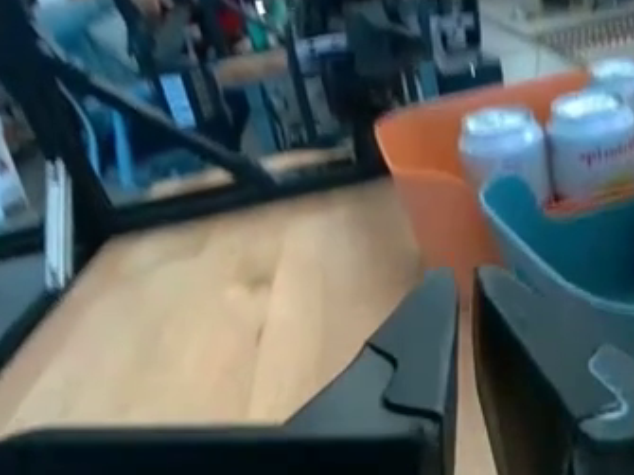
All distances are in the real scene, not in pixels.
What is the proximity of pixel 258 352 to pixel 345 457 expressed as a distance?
0.44 m

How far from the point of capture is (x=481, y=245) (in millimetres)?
422

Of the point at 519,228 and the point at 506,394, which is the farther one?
the point at 519,228

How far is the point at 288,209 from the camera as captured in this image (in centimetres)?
70.5

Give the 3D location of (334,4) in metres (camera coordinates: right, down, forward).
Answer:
(0.016, -0.215, 0.555)

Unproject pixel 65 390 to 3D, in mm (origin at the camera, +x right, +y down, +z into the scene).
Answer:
(-184, 113, 496)

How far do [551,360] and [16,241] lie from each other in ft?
2.78

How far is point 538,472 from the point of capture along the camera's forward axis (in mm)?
73

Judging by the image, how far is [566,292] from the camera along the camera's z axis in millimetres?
248

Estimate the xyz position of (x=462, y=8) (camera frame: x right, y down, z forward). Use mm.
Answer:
(140, -220, 560)

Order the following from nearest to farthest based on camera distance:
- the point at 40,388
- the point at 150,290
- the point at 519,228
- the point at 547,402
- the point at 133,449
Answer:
the point at 133,449 < the point at 547,402 < the point at 519,228 < the point at 40,388 < the point at 150,290

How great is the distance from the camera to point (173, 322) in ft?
1.78

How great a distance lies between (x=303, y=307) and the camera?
505 mm

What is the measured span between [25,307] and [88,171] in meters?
0.18

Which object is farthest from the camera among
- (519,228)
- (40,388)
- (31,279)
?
(31,279)

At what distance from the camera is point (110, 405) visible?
0.46 metres

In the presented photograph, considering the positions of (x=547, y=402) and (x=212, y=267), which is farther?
(x=212, y=267)

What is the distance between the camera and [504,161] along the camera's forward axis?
0.44m

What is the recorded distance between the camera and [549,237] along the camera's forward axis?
38.6 cm

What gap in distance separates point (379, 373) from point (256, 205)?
69.5 cm

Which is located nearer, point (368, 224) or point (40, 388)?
point (40, 388)

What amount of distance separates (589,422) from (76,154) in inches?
30.46

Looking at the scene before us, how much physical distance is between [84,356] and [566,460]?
20.43 inches
